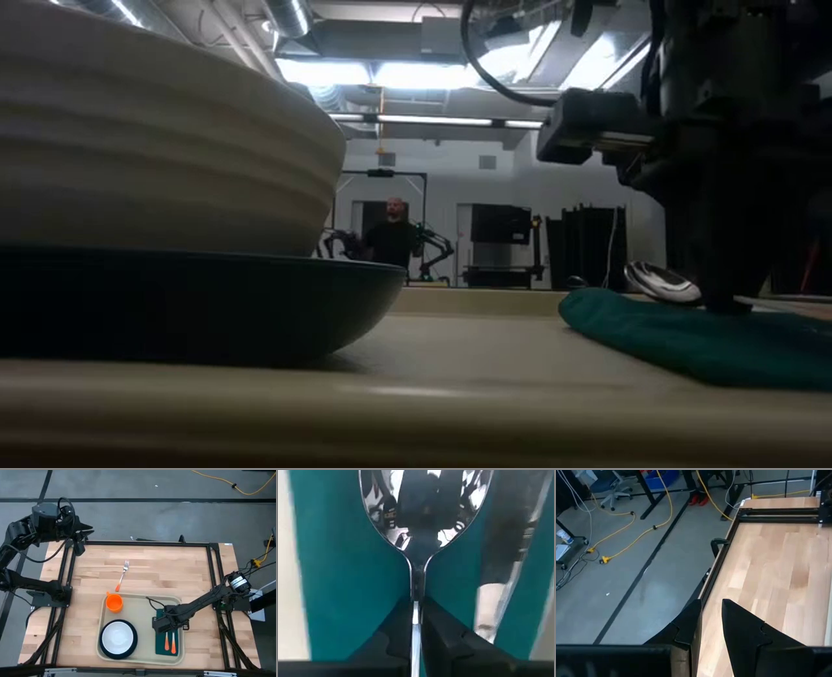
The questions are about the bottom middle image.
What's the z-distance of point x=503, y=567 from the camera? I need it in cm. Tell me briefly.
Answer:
Point x=503, y=567 lies at roughly 11.1 cm from the camera.
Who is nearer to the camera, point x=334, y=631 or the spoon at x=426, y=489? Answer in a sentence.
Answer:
In the comparison between point x=334, y=631 and the spoon at x=426, y=489, the closer to the camera is the spoon at x=426, y=489.
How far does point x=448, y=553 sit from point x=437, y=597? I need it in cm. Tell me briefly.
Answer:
From point x=437, y=597 to point x=448, y=553 it is 2.1 cm.
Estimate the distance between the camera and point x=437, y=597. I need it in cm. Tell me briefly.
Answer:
Point x=437, y=597 sits 11.5 cm from the camera.
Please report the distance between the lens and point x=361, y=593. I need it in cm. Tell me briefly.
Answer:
From the lens, point x=361, y=593 is about 11.7 cm away.
